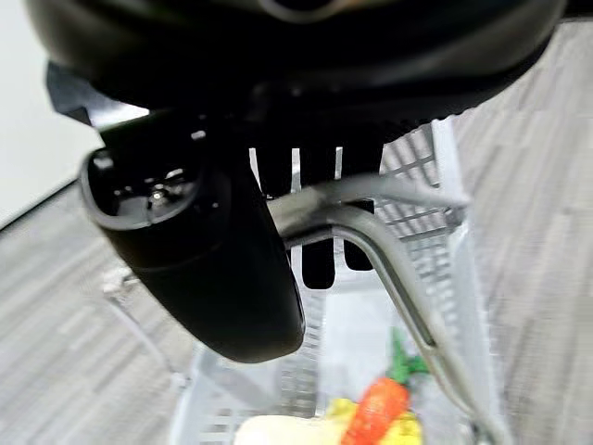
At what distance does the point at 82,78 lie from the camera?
0.165 ft

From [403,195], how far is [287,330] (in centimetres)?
7.8

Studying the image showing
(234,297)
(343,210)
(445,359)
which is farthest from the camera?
(445,359)

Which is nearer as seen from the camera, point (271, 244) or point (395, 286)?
point (271, 244)

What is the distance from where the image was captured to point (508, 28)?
1.91 inches

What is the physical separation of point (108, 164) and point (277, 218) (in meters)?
0.049

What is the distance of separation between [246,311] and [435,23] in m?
0.069

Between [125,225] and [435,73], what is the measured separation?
6.5cm

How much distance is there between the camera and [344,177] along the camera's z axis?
0.325 feet

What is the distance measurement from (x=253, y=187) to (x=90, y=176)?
1.25 inches

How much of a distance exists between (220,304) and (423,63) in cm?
6.5

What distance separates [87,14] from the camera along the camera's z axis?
0.139 feet

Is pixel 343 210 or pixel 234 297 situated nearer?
pixel 234 297

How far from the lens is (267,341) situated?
0.078 m

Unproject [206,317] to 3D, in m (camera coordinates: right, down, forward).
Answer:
(-0.022, 0.021, 0.069)

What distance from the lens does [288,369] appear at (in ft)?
1.376

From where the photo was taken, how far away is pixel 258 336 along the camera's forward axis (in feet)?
0.249

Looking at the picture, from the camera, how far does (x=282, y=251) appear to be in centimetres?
7.4

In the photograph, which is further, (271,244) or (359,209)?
(359,209)

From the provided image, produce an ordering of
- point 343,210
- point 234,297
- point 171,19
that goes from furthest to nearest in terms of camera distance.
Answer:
point 343,210 → point 234,297 → point 171,19

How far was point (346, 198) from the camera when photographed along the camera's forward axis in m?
0.096

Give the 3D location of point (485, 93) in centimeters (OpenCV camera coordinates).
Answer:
(4.1, -3.0, 6.0)

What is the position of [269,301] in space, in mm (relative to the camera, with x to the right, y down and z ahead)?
(-7, 18, 72)
